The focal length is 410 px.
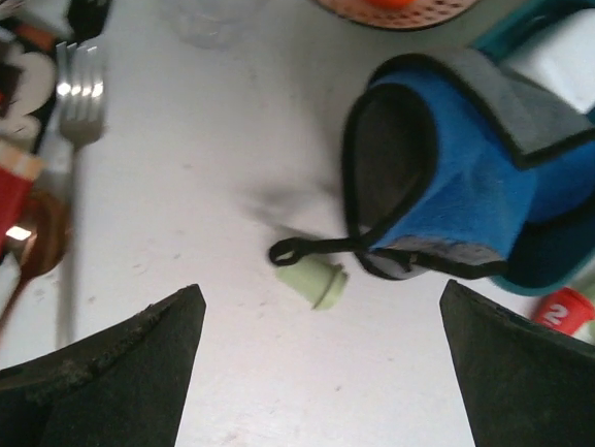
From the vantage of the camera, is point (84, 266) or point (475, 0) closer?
point (84, 266)

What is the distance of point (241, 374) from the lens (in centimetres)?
27.4

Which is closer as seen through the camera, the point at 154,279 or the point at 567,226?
the point at 154,279

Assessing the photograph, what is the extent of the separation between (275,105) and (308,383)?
0.197 metres

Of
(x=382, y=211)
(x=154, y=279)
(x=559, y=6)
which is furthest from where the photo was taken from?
(x=559, y=6)

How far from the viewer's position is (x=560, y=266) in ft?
0.897

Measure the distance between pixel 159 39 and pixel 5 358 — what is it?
8.74 inches

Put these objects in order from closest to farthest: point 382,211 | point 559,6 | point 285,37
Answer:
point 382,211 → point 285,37 → point 559,6

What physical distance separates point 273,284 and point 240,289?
23 millimetres

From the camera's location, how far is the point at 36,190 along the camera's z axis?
0.235 m

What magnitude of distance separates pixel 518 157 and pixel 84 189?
25.2cm

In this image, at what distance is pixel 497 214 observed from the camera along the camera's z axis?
0.795ft

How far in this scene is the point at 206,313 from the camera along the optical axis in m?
0.270

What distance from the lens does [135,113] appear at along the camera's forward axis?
0.261 meters

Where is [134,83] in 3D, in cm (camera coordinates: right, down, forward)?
(-10.5, -9.1, 26.1)

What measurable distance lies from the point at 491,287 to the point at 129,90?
0.304 meters

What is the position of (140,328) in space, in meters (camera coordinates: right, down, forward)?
(-0.039, 0.026, 0.099)

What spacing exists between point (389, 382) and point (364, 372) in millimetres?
22

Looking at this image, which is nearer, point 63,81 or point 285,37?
point 63,81

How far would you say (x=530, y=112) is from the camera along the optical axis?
245 millimetres

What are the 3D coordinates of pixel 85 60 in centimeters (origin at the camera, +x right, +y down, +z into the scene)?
(-13.1, -10.0, 24.9)

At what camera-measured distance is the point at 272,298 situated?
0.920 feet

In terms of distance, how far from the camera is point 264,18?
0.926 ft
